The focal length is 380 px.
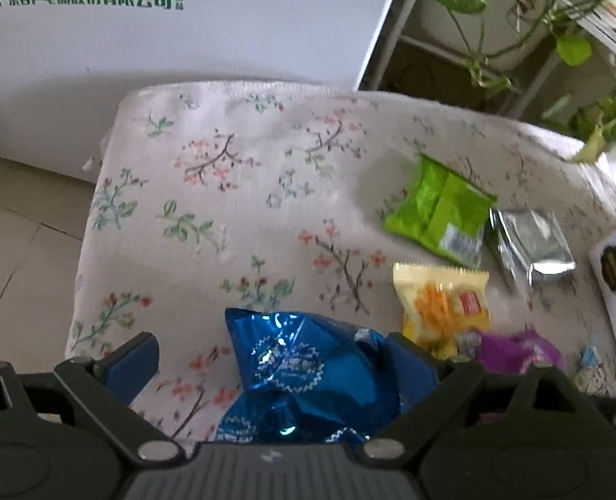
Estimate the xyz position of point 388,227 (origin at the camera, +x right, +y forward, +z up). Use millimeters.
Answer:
(49, 231, 14)

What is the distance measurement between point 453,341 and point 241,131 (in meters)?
0.191

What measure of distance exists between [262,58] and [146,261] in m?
0.194

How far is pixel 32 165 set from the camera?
1.562 ft

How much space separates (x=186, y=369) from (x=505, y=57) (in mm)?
613

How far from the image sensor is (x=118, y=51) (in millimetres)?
285

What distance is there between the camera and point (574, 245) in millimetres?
284

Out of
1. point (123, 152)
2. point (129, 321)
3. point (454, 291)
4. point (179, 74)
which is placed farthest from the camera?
point (179, 74)

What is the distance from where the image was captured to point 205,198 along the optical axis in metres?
0.219

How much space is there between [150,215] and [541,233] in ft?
0.846

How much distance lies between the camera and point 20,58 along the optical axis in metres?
0.290

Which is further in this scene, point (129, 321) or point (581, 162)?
point (581, 162)

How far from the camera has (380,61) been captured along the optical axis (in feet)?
1.689

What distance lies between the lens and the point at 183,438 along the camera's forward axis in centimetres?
14.9

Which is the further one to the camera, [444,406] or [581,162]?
[581,162]

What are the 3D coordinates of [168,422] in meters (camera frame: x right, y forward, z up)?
(-0.061, 0.151, -0.078)

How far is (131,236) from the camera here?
0.637ft

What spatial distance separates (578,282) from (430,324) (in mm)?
184

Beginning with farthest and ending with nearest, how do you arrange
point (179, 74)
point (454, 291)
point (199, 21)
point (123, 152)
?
point (179, 74) → point (199, 21) → point (123, 152) → point (454, 291)

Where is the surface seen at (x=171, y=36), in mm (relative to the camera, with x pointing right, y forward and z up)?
(-111, 270, 180)

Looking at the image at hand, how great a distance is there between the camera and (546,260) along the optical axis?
8.79 inches

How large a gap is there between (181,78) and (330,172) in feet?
0.567

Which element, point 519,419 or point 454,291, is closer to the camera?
point 519,419
